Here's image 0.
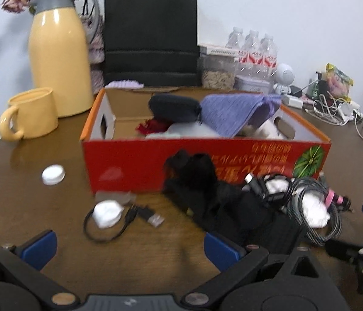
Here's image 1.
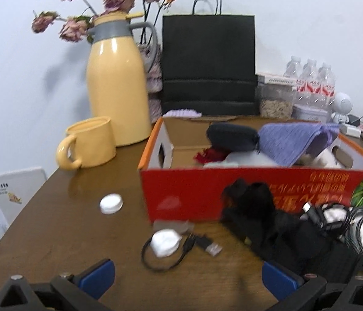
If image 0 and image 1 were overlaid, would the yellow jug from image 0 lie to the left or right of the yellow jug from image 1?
left
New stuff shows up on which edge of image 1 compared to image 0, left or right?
left
